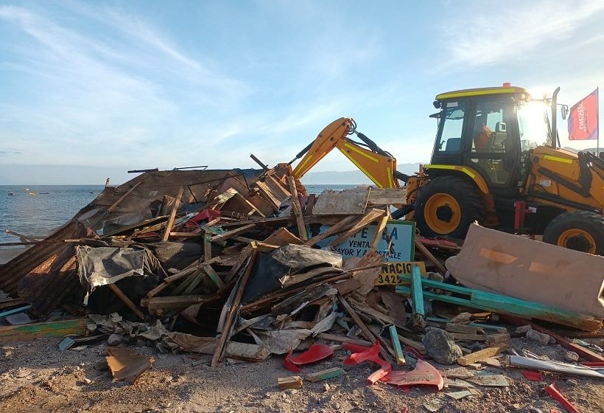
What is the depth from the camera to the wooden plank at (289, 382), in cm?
372.7
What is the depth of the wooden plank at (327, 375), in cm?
393.5
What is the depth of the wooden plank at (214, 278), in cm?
563.3
